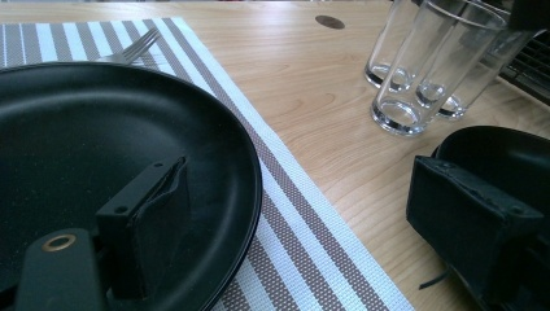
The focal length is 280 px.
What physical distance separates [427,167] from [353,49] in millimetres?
341

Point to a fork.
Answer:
(132, 49)

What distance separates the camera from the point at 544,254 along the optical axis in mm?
63

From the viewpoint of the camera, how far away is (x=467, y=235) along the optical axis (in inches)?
2.91

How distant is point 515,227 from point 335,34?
1.319ft

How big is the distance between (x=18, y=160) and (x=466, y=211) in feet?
0.741

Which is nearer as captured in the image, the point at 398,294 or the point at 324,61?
the point at 398,294

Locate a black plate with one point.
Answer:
[97,141]

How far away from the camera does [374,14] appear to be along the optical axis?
0.506m

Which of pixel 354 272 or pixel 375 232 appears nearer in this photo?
pixel 354 272

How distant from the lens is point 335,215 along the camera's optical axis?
7.66 inches

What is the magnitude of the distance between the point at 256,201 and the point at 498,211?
0.112m

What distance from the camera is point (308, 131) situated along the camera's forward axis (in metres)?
0.251

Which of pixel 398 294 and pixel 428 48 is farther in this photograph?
pixel 428 48

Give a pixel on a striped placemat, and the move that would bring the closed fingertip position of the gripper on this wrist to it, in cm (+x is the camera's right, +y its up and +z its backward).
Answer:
[292, 214], offset (0.2, -3.2, -7.5)

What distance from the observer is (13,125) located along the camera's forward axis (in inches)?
7.13

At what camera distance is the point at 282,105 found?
10.60 inches

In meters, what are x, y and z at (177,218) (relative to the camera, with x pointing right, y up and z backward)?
(-0.029, -0.019, -0.085)

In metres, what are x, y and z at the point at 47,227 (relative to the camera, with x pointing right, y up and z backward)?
(-0.119, -0.038, -0.147)

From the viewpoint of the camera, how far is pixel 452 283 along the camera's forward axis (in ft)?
0.580
